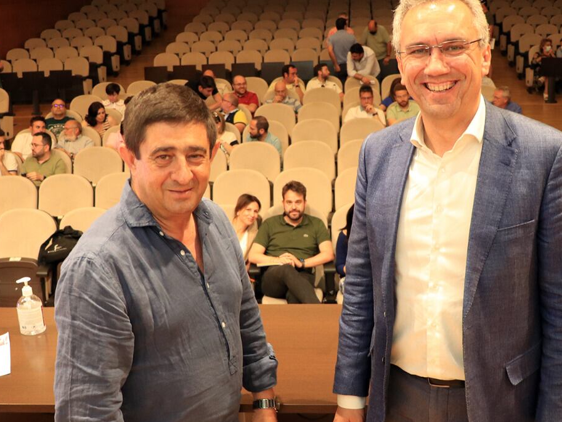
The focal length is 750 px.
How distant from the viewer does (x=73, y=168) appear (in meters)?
6.42

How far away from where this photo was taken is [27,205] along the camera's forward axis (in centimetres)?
547

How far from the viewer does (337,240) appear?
4.46 meters

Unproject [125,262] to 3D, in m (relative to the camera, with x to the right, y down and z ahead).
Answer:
(-0.32, 0.11, 1.57)

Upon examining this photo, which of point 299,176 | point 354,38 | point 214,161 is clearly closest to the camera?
point 299,176

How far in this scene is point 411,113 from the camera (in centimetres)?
752

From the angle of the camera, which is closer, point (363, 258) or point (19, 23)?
point (363, 258)

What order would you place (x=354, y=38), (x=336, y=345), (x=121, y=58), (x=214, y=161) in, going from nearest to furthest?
(x=336, y=345) < (x=214, y=161) < (x=354, y=38) < (x=121, y=58)

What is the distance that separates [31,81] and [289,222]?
7.54m

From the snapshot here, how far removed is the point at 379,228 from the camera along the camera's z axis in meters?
1.63

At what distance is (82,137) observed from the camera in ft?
23.4

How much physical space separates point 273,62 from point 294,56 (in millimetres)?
570

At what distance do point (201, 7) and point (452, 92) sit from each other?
57.7ft

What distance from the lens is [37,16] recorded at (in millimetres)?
15388

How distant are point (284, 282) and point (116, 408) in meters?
2.87

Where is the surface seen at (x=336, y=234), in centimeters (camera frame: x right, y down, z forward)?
(36, 15, 479)

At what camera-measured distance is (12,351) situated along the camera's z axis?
2379 millimetres

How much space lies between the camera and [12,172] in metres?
6.49

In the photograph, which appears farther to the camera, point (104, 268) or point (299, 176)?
point (299, 176)

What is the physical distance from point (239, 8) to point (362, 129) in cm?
947

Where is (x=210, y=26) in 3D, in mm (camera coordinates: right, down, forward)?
(-1237, -3252, 13505)

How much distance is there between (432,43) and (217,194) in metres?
3.93
